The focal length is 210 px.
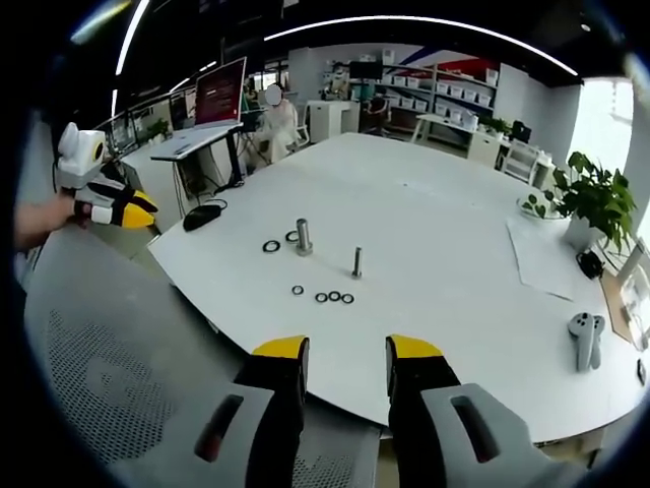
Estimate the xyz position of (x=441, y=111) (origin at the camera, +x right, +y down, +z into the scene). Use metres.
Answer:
(2.515, -3.231, 4.040)

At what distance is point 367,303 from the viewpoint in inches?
12.26

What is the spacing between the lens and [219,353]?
24.6cm

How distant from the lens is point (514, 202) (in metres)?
0.593

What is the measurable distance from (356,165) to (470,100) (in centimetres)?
519.7

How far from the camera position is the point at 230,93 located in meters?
0.532

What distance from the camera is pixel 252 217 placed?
19.08 inches

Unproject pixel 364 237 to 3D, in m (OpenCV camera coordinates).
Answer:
(0.052, -0.012, 0.427)

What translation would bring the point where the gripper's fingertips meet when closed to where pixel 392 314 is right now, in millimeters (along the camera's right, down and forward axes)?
(69, 49, 168)

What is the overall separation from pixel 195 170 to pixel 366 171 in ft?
7.327

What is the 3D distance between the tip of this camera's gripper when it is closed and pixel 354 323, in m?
0.168

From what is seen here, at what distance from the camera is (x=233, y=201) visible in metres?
0.540

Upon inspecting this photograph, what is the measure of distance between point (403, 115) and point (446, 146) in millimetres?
1417

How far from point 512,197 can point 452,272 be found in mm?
597

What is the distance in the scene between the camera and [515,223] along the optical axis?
0.489 meters

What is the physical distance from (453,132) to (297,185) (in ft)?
16.875

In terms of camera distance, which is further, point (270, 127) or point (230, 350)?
point (270, 127)

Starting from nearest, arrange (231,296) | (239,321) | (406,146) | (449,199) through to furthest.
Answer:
1. (239,321)
2. (231,296)
3. (449,199)
4. (406,146)

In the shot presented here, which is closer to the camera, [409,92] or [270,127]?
[270,127]

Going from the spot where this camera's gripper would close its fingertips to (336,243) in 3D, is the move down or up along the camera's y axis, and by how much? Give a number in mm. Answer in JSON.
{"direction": "up", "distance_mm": 55}

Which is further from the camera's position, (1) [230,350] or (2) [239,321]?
(2) [239,321]

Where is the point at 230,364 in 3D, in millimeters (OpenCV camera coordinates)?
(-151, 169, 235)

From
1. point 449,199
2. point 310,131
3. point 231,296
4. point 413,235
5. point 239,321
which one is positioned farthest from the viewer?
point 310,131

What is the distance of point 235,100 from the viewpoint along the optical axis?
53.6 centimetres

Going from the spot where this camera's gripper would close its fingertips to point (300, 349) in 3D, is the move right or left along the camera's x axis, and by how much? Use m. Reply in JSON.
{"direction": "left", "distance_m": 0.029}

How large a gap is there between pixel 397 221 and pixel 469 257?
18.3 centimetres

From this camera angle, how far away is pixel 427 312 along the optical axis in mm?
295
